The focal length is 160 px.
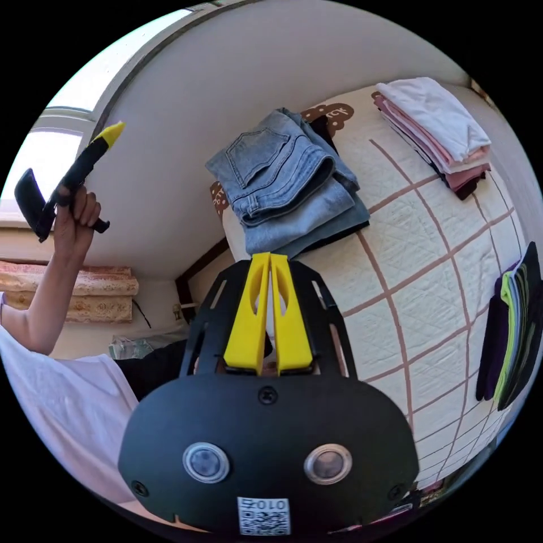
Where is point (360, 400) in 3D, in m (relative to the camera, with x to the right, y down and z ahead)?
(0.031, 0.044, 0.042)

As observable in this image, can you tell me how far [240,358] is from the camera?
6.2 centimetres

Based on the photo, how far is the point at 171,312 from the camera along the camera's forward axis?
1.29 metres

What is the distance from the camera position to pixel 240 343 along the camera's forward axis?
0.221ft

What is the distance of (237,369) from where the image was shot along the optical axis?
0.06m

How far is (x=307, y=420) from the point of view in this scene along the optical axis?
39mm

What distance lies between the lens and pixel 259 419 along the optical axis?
0.04 m

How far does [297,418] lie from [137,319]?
1.45m

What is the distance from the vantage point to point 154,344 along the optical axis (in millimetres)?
918

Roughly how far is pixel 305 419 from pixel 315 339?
3.6 cm

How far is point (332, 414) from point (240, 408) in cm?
3.1

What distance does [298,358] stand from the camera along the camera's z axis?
0.206ft

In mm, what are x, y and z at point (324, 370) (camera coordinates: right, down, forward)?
(21, 38, 58)

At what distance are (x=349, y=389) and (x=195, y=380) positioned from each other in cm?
5.7

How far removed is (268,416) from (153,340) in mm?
1339

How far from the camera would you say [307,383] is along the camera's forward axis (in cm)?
4.8

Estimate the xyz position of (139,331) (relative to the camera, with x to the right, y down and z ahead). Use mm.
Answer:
(-1021, 397, 918)

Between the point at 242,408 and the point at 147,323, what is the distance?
1454mm
